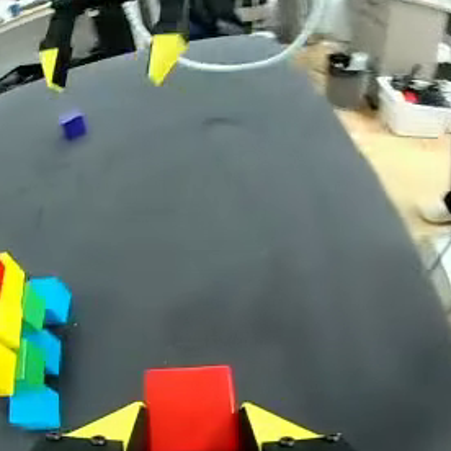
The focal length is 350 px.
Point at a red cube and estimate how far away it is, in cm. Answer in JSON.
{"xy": [193, 420], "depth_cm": 10.4}
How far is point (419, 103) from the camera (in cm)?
132.9
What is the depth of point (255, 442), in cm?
8.3
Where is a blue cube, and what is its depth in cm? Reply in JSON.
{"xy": [51, 290], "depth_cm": 27.3}
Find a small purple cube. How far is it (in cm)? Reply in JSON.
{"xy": [72, 123], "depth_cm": 42.9}
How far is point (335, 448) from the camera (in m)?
0.073
